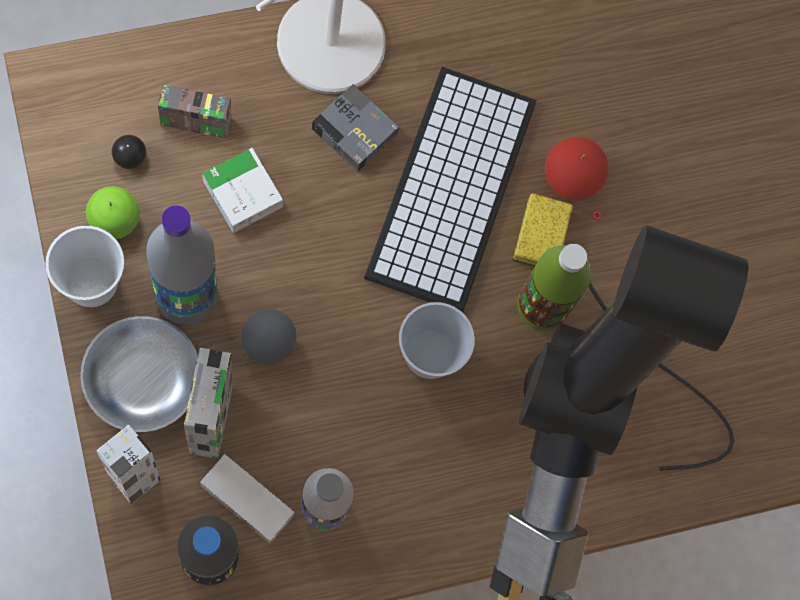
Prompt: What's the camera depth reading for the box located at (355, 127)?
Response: approx. 212cm

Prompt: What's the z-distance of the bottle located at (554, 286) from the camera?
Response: approx. 195cm

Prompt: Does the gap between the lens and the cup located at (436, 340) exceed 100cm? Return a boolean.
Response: true

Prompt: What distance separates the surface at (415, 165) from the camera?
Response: approx. 213cm

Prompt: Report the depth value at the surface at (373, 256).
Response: approx. 209cm

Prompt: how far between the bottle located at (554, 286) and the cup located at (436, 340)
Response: approx. 20cm

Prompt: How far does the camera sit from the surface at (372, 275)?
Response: approx. 209cm

